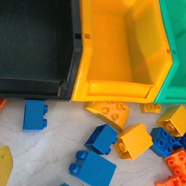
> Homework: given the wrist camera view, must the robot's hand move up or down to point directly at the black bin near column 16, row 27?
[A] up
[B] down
A
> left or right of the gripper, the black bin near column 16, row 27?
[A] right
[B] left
B
